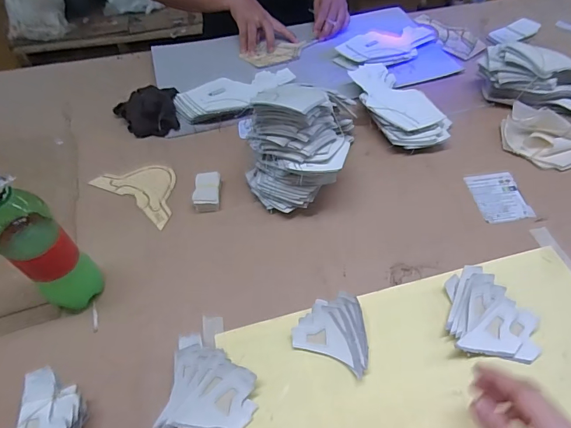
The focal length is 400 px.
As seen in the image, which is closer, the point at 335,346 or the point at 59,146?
the point at 335,346

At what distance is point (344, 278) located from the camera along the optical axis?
1.614ft

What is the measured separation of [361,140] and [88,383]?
49.0cm

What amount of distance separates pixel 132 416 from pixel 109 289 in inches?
6.38

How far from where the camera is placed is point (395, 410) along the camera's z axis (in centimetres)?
39.7

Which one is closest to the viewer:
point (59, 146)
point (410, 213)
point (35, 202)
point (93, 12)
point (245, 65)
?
point (35, 202)

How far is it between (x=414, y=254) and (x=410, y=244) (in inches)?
0.66

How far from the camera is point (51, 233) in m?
0.415

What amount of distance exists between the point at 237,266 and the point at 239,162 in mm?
180

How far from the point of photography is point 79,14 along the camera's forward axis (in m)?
2.027

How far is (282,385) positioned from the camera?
0.422 meters

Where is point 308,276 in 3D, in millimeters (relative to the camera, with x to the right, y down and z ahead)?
(30, 78, 501)

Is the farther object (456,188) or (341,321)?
(456,188)

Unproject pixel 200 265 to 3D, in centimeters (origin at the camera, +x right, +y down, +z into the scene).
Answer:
(-10.9, 6.6, 52.8)

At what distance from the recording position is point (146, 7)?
2073mm

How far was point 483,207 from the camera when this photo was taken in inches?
21.29

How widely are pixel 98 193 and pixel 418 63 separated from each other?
61.5cm

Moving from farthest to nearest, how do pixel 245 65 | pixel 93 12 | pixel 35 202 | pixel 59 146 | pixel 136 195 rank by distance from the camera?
pixel 93 12, pixel 245 65, pixel 59 146, pixel 136 195, pixel 35 202

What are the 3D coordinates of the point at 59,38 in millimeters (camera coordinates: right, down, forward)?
(-1066, -833, 1987)

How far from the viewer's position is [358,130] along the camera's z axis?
25.65 inches

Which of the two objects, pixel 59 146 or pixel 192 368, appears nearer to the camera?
pixel 192 368

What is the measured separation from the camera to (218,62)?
31.96 inches

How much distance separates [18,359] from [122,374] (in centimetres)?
11.8
